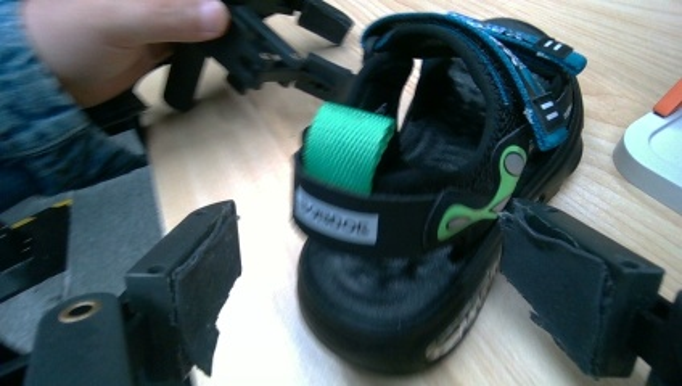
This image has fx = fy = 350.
How far away does point (x=274, y=121) sit from the point where this was shot? Answer in inches.
=> 9.6 inches
What's the depth to point (x=446, y=81)? Answer in inches.
=> 6.6 inches
Which is more close to camera, point (x=208, y=287) or point (x=525, y=60)?
=> Point (x=208, y=287)
Which is at less depth: point (x=446, y=39) or point (x=401, y=74)?
=> Point (x=446, y=39)
Work out how far point (x=541, y=343) is from the camera's viewpoint. Answer in inches.
=> 5.1 inches
